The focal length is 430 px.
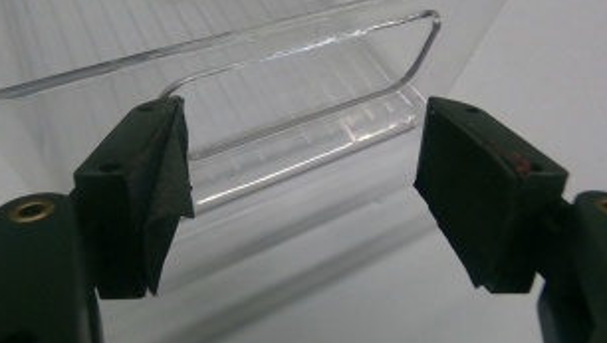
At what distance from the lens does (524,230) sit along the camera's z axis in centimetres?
8.1

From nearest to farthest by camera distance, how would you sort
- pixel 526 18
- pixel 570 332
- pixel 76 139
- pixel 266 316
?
1. pixel 570 332
2. pixel 76 139
3. pixel 266 316
4. pixel 526 18

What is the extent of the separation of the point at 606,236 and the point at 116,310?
0.131 metres

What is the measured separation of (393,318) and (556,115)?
0.134 meters

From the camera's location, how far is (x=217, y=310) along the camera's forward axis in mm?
142

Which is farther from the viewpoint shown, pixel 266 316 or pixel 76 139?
pixel 266 316

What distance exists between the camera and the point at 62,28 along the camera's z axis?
19.2 centimetres

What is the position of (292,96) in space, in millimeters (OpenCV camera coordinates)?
(-5, -33, 190)

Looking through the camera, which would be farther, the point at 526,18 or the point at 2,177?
the point at 526,18

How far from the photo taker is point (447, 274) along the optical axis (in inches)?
6.32

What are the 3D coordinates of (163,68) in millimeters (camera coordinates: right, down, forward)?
(-31, -23, 93)

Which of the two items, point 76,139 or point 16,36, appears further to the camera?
point 16,36

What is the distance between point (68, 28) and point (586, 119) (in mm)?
250

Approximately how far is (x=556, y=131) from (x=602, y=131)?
0.025 meters

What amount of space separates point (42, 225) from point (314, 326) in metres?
0.099

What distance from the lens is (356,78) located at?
7.96 inches

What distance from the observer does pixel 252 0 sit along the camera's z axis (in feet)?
0.724

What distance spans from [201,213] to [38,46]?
0.362 ft

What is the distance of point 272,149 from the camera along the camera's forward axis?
0.174 m

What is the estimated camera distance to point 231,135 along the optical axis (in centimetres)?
17.4

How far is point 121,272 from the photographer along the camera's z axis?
0.256ft

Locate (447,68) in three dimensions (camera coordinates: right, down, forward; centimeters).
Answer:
(5.6, -4.0, 16.9)

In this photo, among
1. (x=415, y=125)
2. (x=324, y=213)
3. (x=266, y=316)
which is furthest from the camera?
(x=415, y=125)
